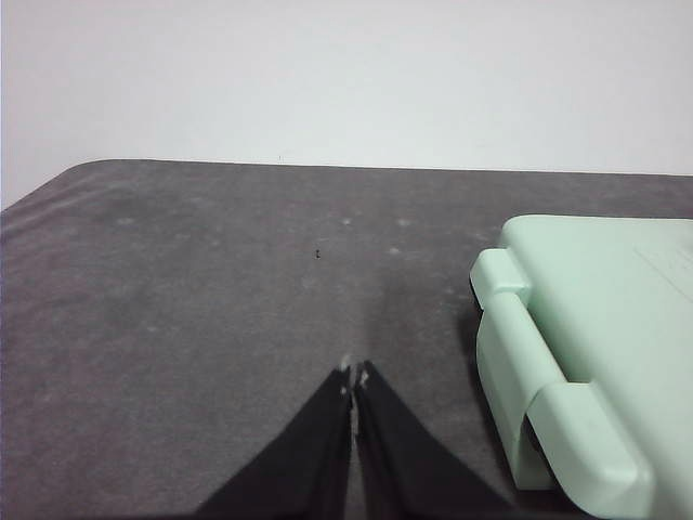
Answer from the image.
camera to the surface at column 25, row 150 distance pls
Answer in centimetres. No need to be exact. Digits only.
69
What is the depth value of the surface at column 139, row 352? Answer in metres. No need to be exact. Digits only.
0.34
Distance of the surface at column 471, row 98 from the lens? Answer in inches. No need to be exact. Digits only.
27
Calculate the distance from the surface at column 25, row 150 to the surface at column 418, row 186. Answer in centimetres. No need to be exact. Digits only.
55
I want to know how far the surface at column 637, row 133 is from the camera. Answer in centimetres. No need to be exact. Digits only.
71
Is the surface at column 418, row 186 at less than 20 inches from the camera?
Nope.
